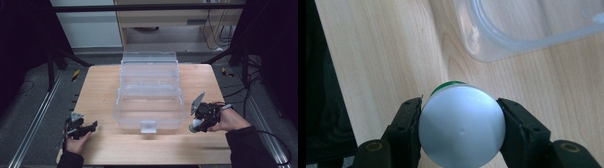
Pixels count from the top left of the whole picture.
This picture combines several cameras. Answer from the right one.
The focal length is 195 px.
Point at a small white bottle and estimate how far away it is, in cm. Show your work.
Location: (460, 128)
Opposite edges: (422, 109), (500, 147)
Size in pixels = sqrt((500 - 422)**2 + (147 - 109)**2) = 87 px
Real size ~ 3.9 cm
Distance from the camera = focal length * real size / size in pixels = 195 * 3.9 / 87 = 8.7 cm
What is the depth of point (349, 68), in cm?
22.3
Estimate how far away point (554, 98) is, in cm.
22.8
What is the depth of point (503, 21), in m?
0.223
